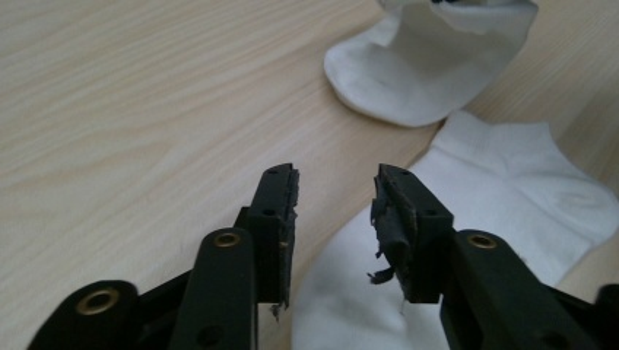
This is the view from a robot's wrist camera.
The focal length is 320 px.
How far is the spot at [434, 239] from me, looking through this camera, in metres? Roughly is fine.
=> The spot at [434, 239] sits about 0.07 m away.
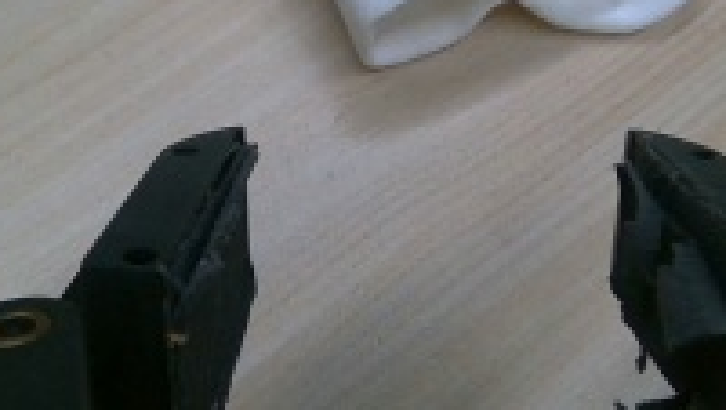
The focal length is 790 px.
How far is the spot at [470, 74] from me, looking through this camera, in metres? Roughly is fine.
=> The spot at [470, 74] sits about 0.16 m away.
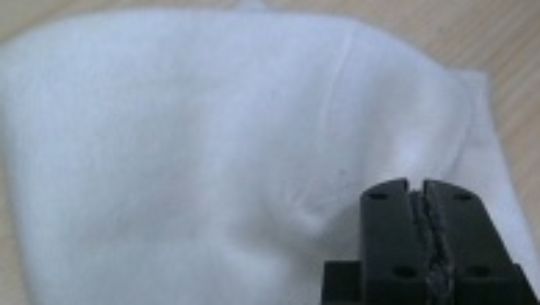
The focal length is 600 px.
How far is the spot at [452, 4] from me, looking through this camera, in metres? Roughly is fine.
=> The spot at [452, 4] sits about 0.15 m away.
